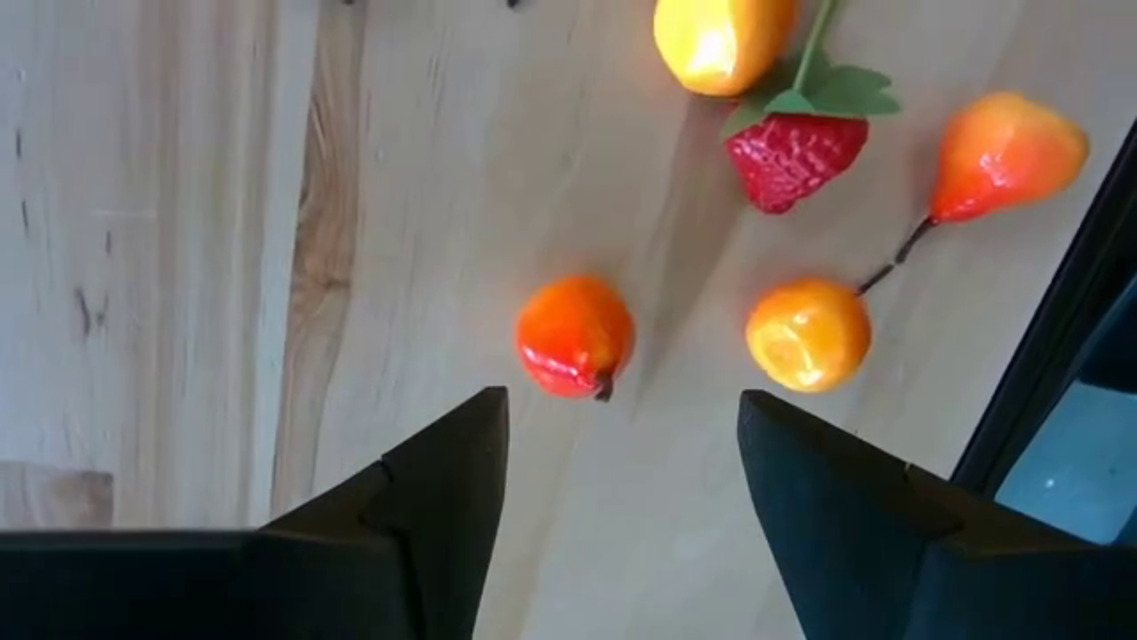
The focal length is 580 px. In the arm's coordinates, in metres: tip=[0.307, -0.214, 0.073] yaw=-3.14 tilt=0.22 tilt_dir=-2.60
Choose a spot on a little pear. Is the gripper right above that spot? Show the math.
Little pear: at (1006, 152)
Where the gripper would land: (588, 371)
Error right in the picture ~ 0.105 m
Error up in the picture ~ 0.053 m
Picture right, in the arm's axes = (cos(yaw), sin(yaw)) = (cos(-3.14), sin(-3.14)) = (-1.000, -0.002)
Picture up, in the arm's axes = (-sin(yaw), cos(yaw)) = (0.002, -1.000)
Move = error right * picture right + error up * picture up = 0.105 * (-1.000, -0.002) + 0.053 * (0.002, -1.000) = (-0.105, -0.053) m
New position = tip + move = (0.307, -0.214) + (-0.105, -0.053) = (0.202, -0.267) m
Length of the move = sqrt((-0.105)**2 + (-0.053)**2) = 0.118 m
Lined up (within 0.02 m)? 0.118 >= 0.02, so no
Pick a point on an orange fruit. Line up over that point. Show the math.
Orange fruit: at (576, 335)
Where the gripper would land: (588, 371)
Error right in the picture ~ -0.002 m
Error up in the picture ~ 0.008 m
Picture right, in the arm's axes = (cos(yaw), sin(yaw)) = (cos(-3.14), sin(-3.14)) = (-1.000, -0.002)
Picture up, in the arm's axes = (-sin(yaw), cos(yaw)) = (0.002, -1.000)
Move = error right * picture right + error up * picture up = -0.002 * (-1.000, -0.002) + 0.008 * (0.002, -1.000) = (0.002, -0.008) m
New position = tip + move = (0.307, -0.214) + (0.002, -0.008) = (0.309, -0.222) m
Length of the move = sqrt(0.002**2 + (-0.008)**2) = 0.008 m
Lined up before moving (within 0.02 m)? 0.008 < 0.02, so yes
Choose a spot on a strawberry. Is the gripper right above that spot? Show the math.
Strawberry: at (795, 152)
Where the gripper would land: (588, 371)
Error right in the picture ~ 0.048 m
Error up in the picture ~ 0.052 m
Picture right, in the arm's axes = (cos(yaw), sin(yaw)) = (cos(-3.14), sin(-3.14)) = (-1.000, -0.002)
Picture up, in the arm's axes = (-sin(yaw), cos(yaw)) = (0.002, -1.000)
Move = error right * picture right + error up * picture up = 0.048 * (-1.000, -0.002) + 0.052 * (0.002, -1.000) = (-0.048, -0.052) m
New position = tip + move = (0.307, -0.214) + (-0.048, -0.052) = (0.259, -0.266) m
Length of the move = sqrt((-0.048)**2 + (-0.052)**2) = 0.071 m
Lined up (within 0.02 m)? 0.071 >= 0.02, so no
